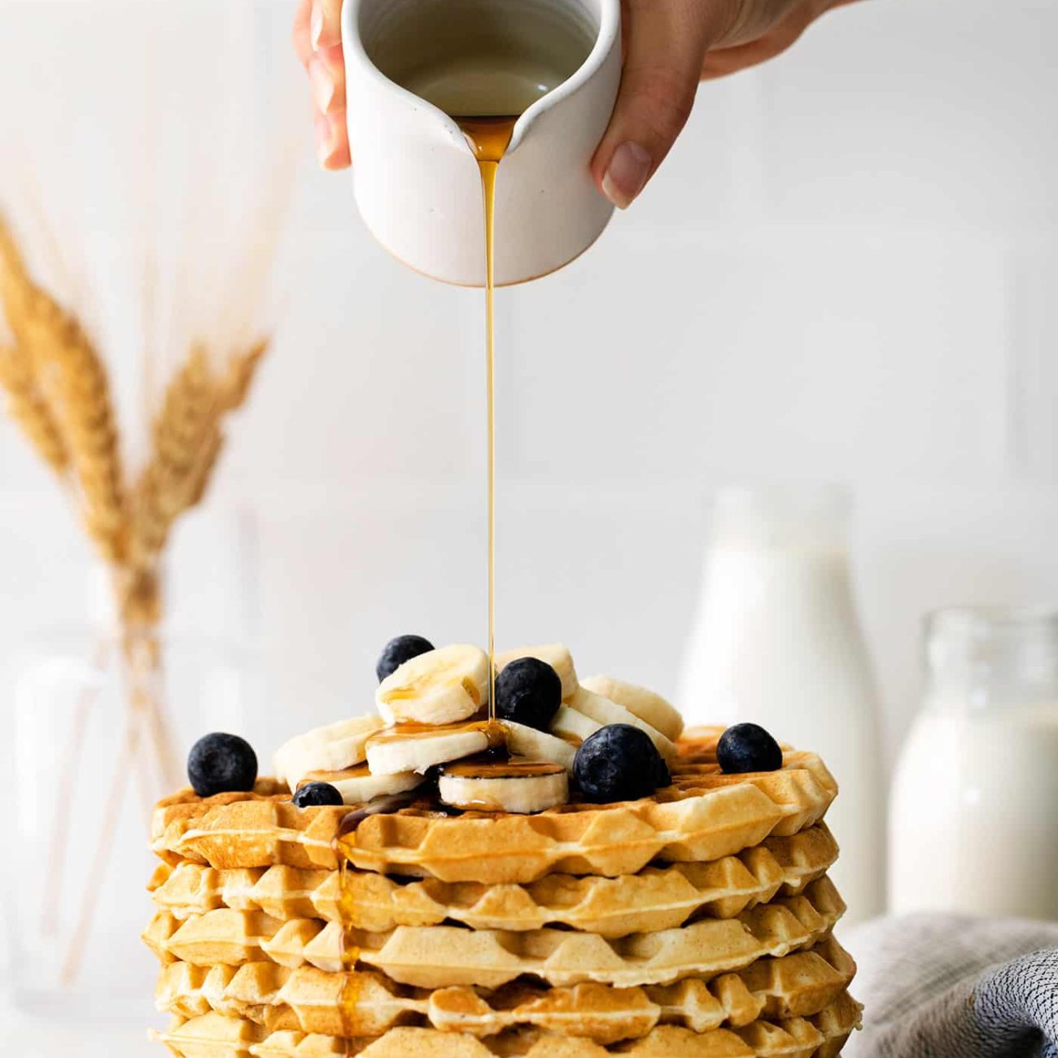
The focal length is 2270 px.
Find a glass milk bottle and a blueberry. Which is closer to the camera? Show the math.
Glass milk bottle: pixel (794, 658), depth: about 89.3 cm
Blueberry: pixel (618, 764), depth: about 51.8 cm
Comparison: 51.8 < 89.3
Closer to the camera: blueberry
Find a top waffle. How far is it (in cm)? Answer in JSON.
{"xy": [507, 839], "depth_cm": 49.2}
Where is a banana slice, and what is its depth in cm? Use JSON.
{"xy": [427, 746], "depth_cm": 52.3}
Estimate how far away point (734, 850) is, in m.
0.508
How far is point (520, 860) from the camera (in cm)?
49.2
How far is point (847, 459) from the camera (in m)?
1.042
